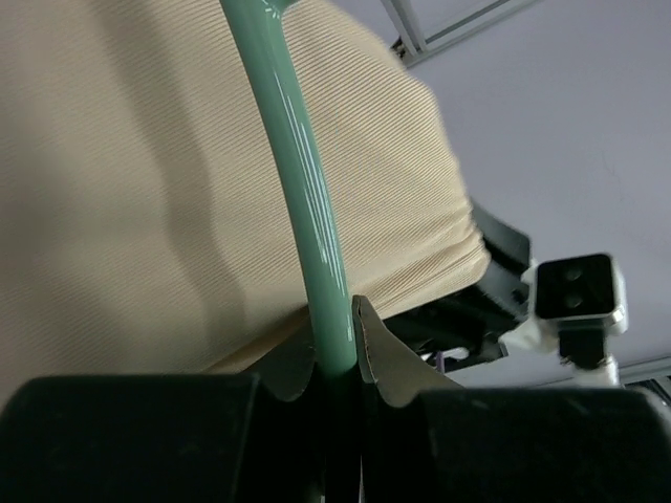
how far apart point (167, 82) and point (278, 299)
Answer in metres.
0.075 meters
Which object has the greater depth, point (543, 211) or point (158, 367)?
point (543, 211)
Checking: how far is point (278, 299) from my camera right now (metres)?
0.139 meters
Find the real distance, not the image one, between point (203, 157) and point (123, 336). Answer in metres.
0.063 meters
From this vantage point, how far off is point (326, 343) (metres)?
0.089 meters
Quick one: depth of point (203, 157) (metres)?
0.124 meters
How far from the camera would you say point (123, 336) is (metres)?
0.130 meters
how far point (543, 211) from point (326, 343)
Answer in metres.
0.853 meters
